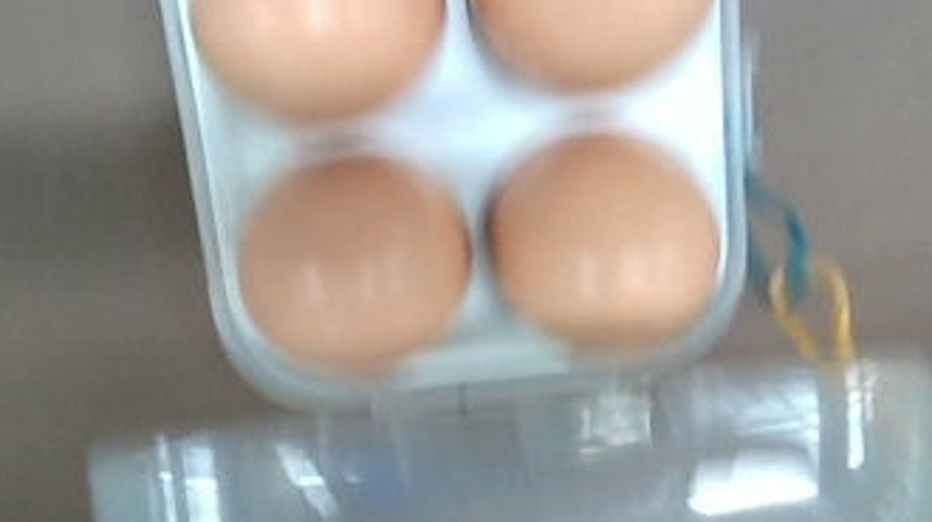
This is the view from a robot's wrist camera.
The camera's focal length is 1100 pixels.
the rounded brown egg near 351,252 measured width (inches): 1.7
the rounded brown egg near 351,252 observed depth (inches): 7.4
